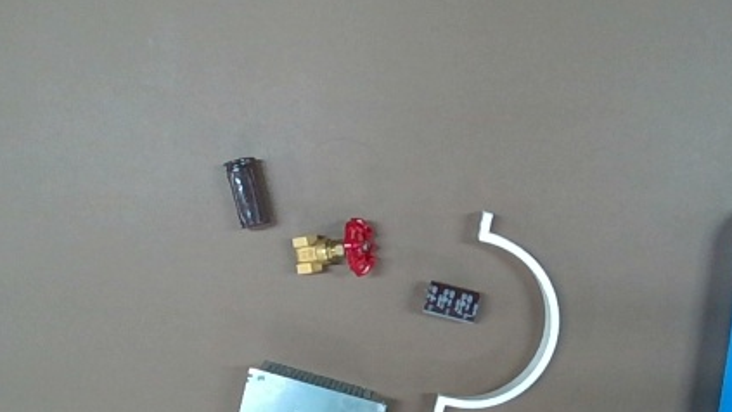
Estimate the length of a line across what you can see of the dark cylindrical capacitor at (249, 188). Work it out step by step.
True size ≈ 6.3 cm
Opposite edges: (242, 159), (259, 228)
Size in the image = √((259 - 242)² + (228 - 159)²) = 71 px
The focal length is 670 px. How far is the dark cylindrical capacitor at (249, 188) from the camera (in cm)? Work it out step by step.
Depth = focal length · true size / size in the image = 670 · 6.3 / 71 = 59.5 cm
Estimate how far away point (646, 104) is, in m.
0.589
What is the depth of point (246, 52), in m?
0.610
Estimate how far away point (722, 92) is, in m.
0.583
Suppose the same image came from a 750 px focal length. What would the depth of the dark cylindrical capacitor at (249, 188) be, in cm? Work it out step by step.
Depth = focal length · true size / size in the image = 750 · 6.3 / 71 = 66.5 cm
